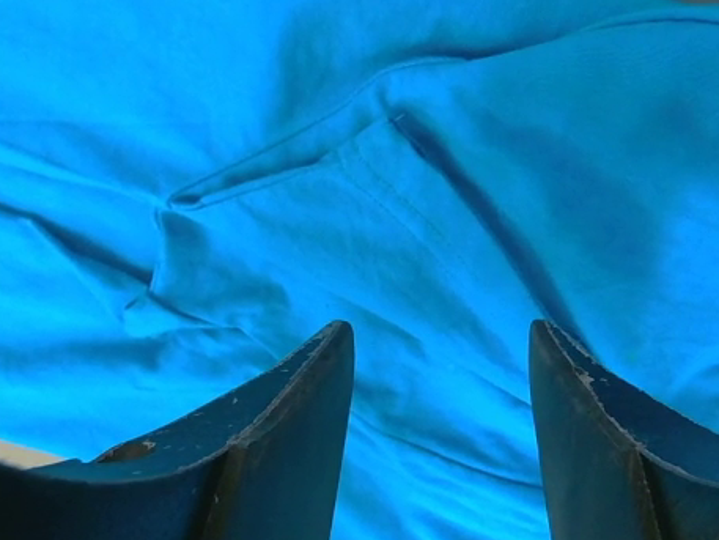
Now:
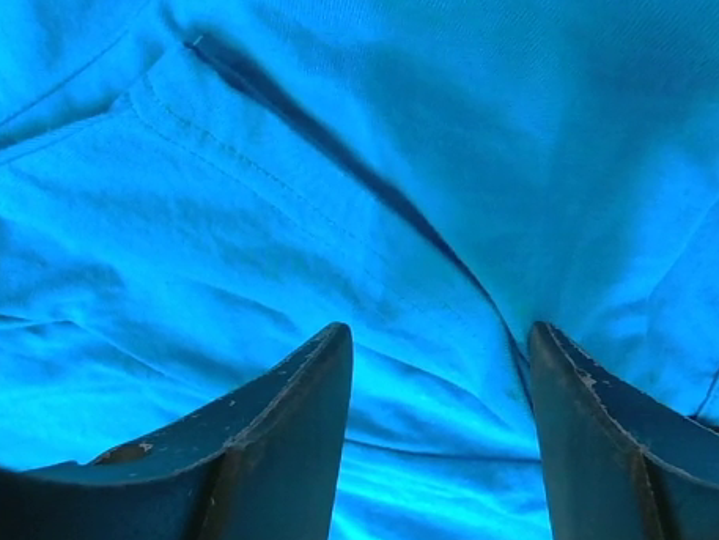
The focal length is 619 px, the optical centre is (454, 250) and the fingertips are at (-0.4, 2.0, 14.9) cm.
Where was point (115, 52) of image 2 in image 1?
[333, 119]
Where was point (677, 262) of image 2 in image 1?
out of view
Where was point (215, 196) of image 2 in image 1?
[383, 237]
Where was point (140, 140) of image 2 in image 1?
[339, 187]
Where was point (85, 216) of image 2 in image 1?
[282, 243]
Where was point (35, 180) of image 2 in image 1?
[251, 211]
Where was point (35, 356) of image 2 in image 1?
[206, 355]
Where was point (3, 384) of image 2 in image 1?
[177, 376]
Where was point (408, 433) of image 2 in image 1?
[507, 462]
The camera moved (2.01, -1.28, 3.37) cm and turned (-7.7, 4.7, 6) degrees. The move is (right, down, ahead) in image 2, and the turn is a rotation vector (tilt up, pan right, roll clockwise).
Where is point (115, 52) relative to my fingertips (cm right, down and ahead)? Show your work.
In image 1: (333, 119)
Lens distortion: small
With the camera's turn undone = (333, 119) rotated by (7.7, -4.7, -6) degrees = (255, 42)
Disparity in x = 255 - 115 = 140 px
Pixels from centre = 255 - 454 = -199 px
Depth = (focal length * move right - pixels from centre * move ahead) / disparity = (619 * 2.01 - (-199) * 3.37) / 140 = (1244.19 - (-670.63)) / 140 = 1914.82 / 140 = 13.7 cm
Right of the camera = (x - centre x) * depth / focal length = (115 - 454) * 13.7 / 619 = -7.5 cm
Down from the camera = (y - centre y) * depth / focal length = (52 - 250) * 13.7 / 619 = -4.4 cm
Offset = (right, down, depth) - fingertips = (-7.5, -4.4, 13.7) - (-0.4, 2.0, 14.9) = (-7.1, -6.4, -1.2) cm
Is that point where the fingertips would close? no
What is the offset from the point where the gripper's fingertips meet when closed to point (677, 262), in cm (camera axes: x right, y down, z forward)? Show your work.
In image 1: out of view, so can't triangulate
Estimated depth ~ 15.5 cm
Right of the camera = (x - centre x) * depth / focal length = (677 - 454) * 15.5 / 619 = 5.6 cm
Down from the camera = (y - centre y) * depth / focal length = (262 - 250) * 15.5 / 619 = 0.3 cm
Offset = (right, down, depth) - fingertips = (5.6, 0.3, 15.5) - (-0.4, 2.0, 14.9) = (6.0, -1.7, 0.6) cm
Is that point where the fingertips would close? no
